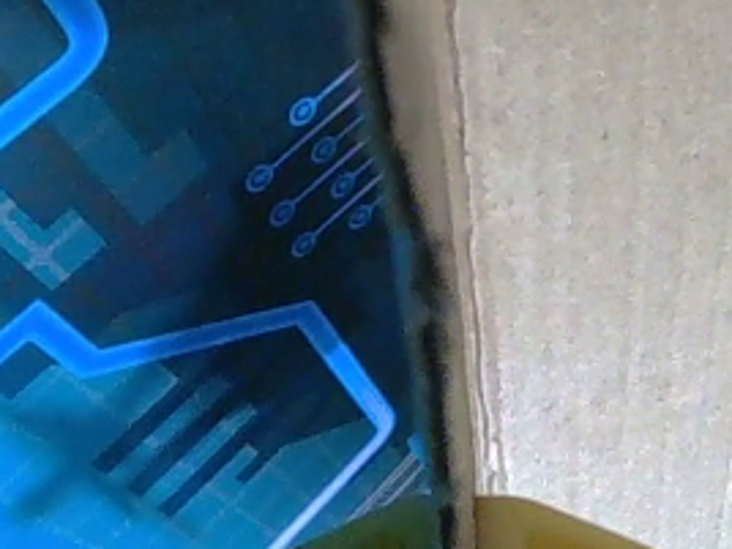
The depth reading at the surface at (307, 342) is 70.7 cm.
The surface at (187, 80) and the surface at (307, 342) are 24.9 cm apart.
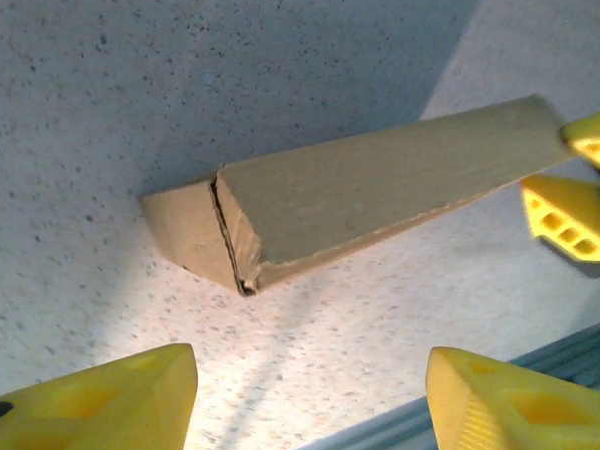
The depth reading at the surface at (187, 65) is 25.2 cm.
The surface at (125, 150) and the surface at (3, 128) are 6.0 cm apart.
